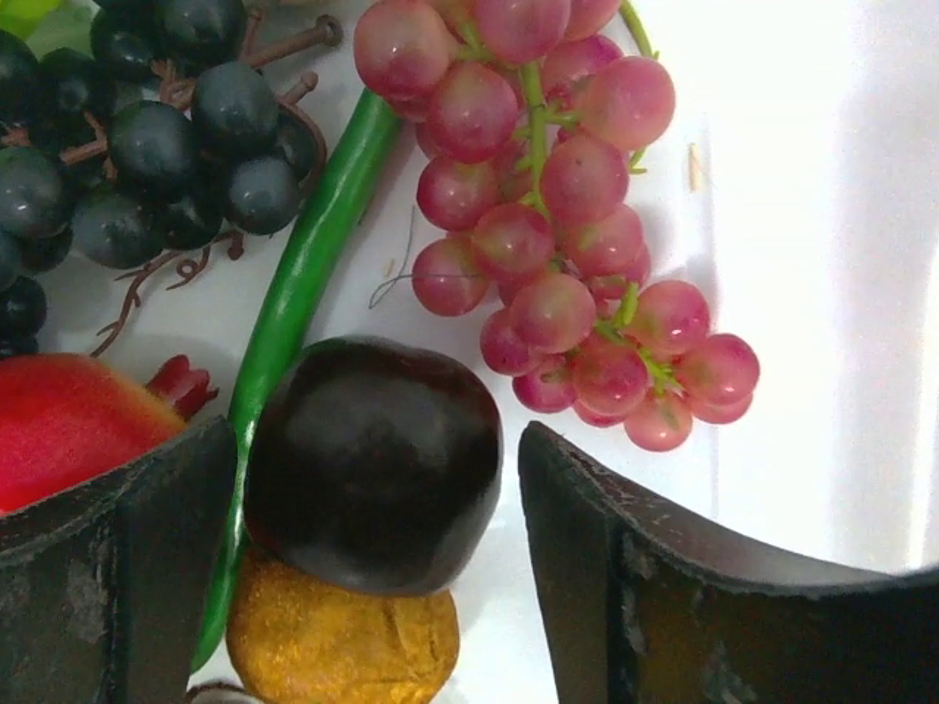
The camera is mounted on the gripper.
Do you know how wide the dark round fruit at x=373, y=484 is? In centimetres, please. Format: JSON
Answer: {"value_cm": 5.6}
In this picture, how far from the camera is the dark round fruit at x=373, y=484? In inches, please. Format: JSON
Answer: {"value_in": 5.2}
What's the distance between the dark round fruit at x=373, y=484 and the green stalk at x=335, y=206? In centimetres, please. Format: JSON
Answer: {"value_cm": 6.8}
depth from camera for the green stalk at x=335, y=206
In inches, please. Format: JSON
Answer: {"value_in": 6.1}
